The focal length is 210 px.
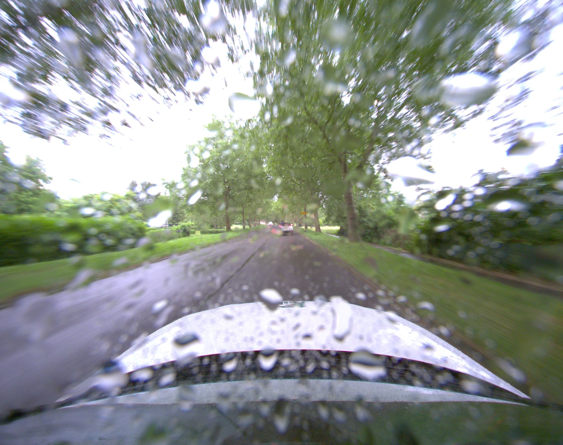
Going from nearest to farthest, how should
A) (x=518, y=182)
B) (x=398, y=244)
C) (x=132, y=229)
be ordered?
(x=518, y=182) → (x=132, y=229) → (x=398, y=244)

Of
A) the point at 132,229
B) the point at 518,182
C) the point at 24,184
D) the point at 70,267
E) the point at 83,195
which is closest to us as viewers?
the point at 70,267

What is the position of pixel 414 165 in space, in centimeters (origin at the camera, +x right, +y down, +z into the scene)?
(630, -267, 1030)

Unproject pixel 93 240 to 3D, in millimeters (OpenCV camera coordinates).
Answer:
(-13613, 1335, 14919)

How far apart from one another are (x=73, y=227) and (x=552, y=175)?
82.0ft

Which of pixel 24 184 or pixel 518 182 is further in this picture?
pixel 24 184

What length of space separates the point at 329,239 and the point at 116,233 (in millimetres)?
16714

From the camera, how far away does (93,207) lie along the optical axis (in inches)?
949

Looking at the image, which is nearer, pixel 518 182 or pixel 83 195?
pixel 518 182

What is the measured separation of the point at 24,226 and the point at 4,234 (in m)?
1.11

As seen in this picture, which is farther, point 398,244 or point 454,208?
point 398,244

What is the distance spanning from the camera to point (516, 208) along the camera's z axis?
36.9 feet

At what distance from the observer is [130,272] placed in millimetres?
6796

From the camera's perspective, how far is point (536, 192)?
1040cm

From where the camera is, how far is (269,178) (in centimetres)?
3242

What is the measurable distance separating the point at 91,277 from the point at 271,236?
1760 cm

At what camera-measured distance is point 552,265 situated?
27.9 ft

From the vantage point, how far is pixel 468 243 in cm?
1215

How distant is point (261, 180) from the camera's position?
3342 centimetres

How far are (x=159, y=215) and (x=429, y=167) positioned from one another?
3288 inches

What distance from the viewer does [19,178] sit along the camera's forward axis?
3522 centimetres

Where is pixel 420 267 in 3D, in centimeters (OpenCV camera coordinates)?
(389, 131, 606)

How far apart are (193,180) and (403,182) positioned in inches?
989
